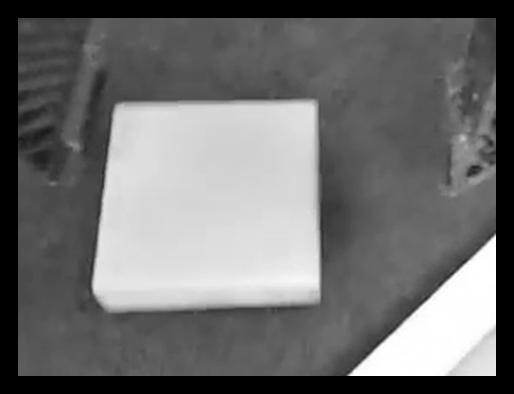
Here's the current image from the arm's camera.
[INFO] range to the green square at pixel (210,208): 13 centimeters.
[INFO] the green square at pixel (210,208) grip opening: 3 centimeters.
